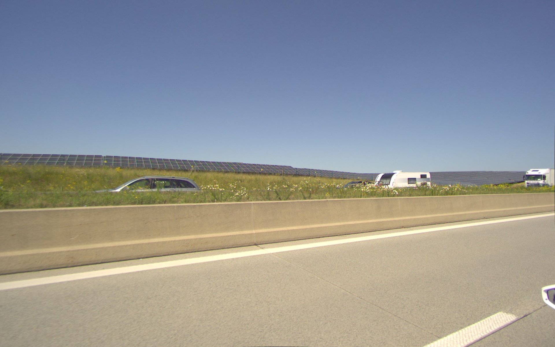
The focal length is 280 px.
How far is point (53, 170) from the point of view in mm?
24840

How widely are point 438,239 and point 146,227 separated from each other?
21.4 feet

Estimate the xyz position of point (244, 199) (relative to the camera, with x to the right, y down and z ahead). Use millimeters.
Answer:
(-822, 538, 6761)

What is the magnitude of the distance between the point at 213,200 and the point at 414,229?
5.73 m

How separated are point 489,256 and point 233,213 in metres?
5.08

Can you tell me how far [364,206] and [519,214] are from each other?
27.7 ft

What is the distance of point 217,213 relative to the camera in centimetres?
590

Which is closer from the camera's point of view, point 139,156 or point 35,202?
point 35,202

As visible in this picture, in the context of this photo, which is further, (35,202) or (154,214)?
(35,202)

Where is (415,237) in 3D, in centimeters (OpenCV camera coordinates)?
(331, 146, 691)

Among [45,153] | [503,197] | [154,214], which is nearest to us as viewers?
[154,214]

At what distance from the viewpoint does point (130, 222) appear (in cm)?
511

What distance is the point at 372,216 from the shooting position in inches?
326

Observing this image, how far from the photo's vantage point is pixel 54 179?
78.2 ft

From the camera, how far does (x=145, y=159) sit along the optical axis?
47.1m

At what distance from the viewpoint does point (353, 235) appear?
7057mm

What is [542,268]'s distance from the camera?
15.8 ft

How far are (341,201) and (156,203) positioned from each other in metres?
4.67

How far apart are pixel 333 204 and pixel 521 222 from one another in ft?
23.1

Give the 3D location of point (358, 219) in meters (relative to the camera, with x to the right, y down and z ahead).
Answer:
(2.21, 1.18, 7.97)

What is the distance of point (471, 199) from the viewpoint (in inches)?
440

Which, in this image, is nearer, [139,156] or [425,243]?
[425,243]

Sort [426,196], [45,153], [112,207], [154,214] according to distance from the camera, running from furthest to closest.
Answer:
[45,153] > [426,196] > [154,214] > [112,207]
